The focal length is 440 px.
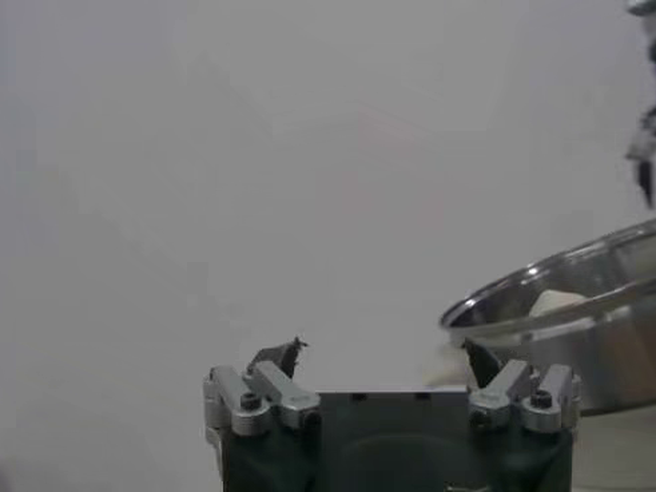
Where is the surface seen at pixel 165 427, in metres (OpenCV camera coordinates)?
(-0.238, 0.266, 0.661)

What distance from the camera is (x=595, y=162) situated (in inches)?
30.63

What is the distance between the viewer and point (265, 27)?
0.74m

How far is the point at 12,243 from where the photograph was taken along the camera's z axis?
0.66 metres

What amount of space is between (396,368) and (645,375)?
1.563ft

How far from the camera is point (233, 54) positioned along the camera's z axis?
724 millimetres

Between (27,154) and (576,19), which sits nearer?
(27,154)

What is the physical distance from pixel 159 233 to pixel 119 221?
6.0 centimetres

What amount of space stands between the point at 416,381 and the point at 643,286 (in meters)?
0.50

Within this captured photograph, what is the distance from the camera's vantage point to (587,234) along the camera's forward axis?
0.76 meters

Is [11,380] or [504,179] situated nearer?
[11,380]

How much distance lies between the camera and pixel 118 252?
676mm

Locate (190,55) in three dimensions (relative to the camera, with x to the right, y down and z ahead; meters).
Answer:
(-0.217, -0.302, 0.715)

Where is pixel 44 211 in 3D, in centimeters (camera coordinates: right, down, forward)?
(-41.2, -5.0, 66.9)

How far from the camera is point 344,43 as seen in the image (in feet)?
2.46

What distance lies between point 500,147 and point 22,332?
0.81 m

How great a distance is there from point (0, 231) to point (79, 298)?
0.14 metres

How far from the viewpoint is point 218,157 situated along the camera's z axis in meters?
0.71

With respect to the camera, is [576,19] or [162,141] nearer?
[162,141]

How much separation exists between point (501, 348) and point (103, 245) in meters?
0.59

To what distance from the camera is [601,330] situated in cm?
25.7
